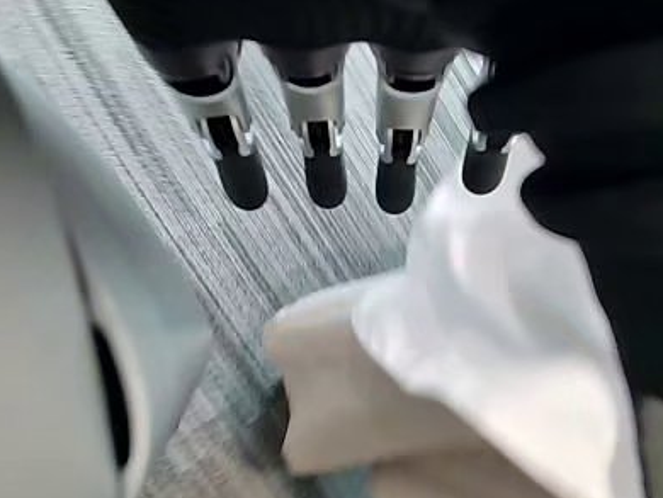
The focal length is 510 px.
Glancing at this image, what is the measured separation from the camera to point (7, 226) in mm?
108

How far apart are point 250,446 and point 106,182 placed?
40.8 centimetres

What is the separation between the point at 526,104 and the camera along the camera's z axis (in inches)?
2.41

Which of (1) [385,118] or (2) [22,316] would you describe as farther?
(1) [385,118]

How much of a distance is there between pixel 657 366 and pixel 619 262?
1.5cm

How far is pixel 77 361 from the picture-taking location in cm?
11.9

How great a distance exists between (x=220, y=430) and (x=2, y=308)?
415mm

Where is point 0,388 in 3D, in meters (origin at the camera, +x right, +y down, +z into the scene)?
(-0.064, 0.027, 0.102)

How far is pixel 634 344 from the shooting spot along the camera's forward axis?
6.6 cm

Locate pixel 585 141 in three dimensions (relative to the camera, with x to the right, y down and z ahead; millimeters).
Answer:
(29, -12, 58)

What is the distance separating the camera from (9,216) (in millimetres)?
108

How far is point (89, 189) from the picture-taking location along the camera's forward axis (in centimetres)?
13.0

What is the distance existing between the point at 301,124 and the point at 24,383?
9.9 centimetres

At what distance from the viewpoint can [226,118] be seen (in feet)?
0.44

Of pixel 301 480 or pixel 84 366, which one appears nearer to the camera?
pixel 84 366

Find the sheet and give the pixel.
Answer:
[498, 333]

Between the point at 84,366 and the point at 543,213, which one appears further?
the point at 84,366

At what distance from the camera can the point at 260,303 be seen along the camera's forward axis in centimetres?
53.0
